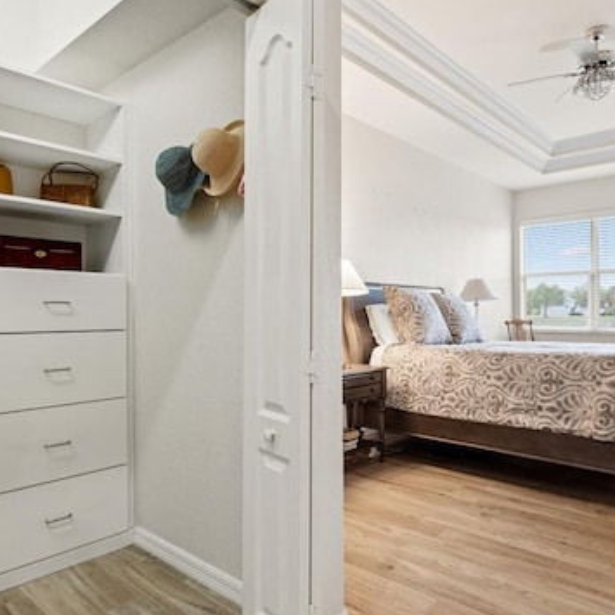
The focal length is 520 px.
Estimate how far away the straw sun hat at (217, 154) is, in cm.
190.4
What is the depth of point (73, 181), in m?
2.51
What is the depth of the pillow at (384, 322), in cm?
412.9
